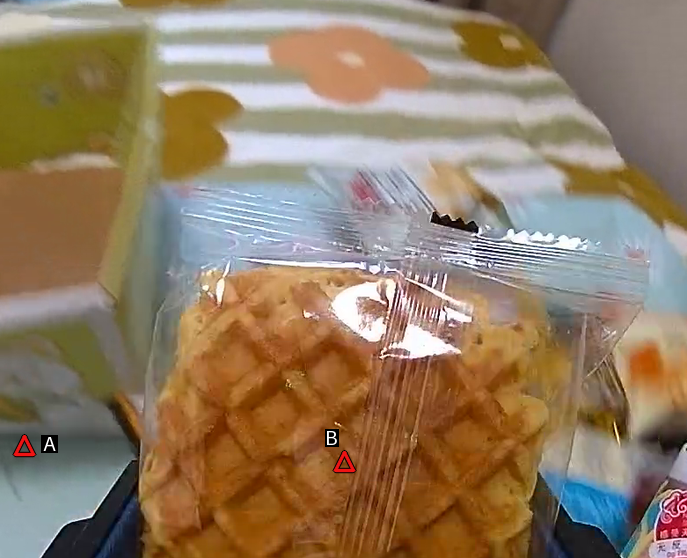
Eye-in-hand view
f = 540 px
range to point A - 25.8cm
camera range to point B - 9.3cm
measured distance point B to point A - 25.3cm
